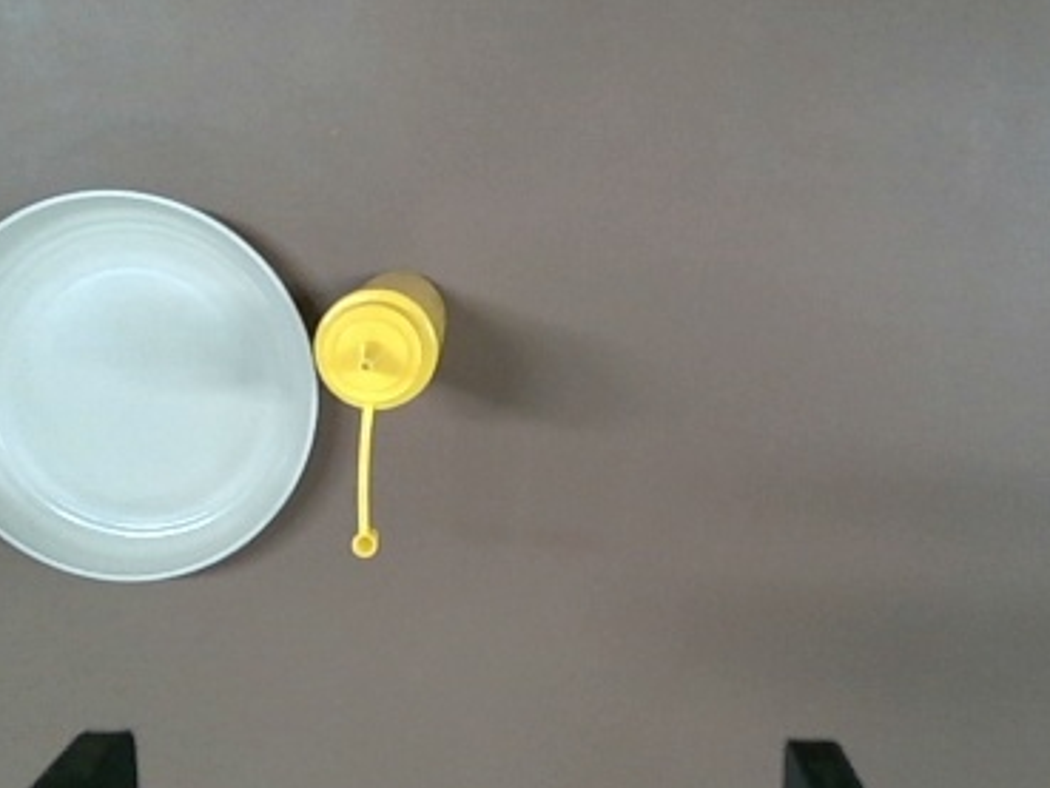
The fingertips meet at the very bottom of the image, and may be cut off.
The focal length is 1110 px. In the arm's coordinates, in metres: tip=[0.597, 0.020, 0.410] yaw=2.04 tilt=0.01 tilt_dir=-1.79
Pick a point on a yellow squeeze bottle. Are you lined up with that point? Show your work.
Yellow squeeze bottle: pixel (379, 337)
Going straight down, the gripper lands at: (520, 391)
Gap right in the image ≈ -0.049 m
Gap up in the image ≈ 0.042 m
Image right, in the arm's axes = (cos(yaw), sin(yaw)) = (cos(2.04), sin(2.04)) = (-0.452, 0.892)
Image up, in the arm's axes = (-sin(yaw), cos(yaw)) = (-0.892, -0.452)
Move = gap right · image right + gap up · image up = -0.049 · (-0.452, 0.892) + 0.042 · (-0.892, -0.452) = (-0.015, -0.063) m
Target = tip + move = (0.597, 0.020) + (-0.015, -0.063) = (0.582, -0.043) m
Length of the move = √((-0.015)² + (-0.063)²) = 0.065 m
Lined up (within 0.02 m)? 0.065 ≥ 0.02, so no
